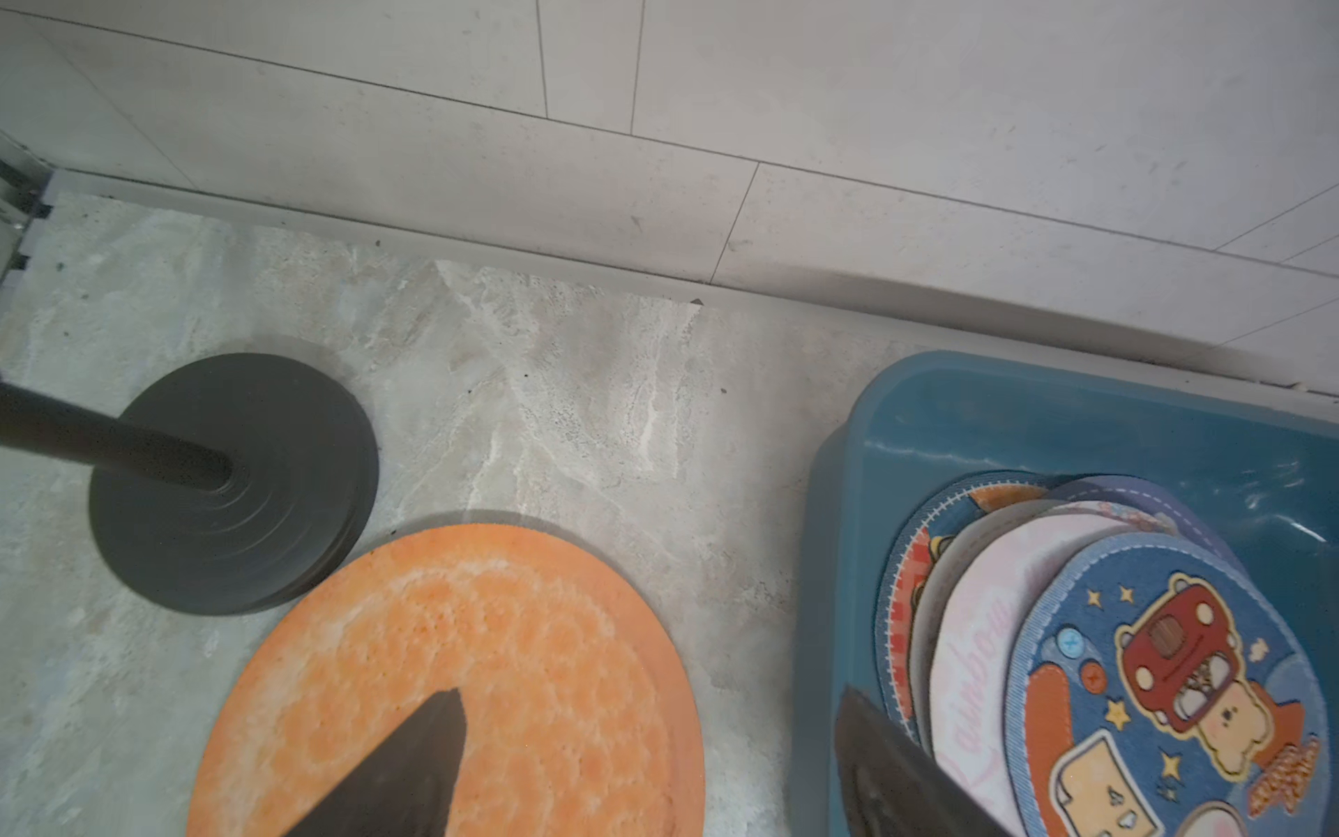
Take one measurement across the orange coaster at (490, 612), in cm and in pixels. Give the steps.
Physical size ≈ 19.2 cm
Opposite edges: (238, 680), (687, 680)
Apparent size = 687 − 238 = 449 px
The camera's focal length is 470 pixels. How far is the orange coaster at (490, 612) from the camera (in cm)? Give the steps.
Depth = focal length × physical size / apparent size = 470 × 19.2 / 449 = 20.1 cm
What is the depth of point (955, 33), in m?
0.168
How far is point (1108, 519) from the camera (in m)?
0.243
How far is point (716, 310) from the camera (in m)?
0.271
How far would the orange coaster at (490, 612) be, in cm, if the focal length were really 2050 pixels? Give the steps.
Depth = focal length × physical size / apparent size = 2050 × 19.2 / 449 = 87.7 cm
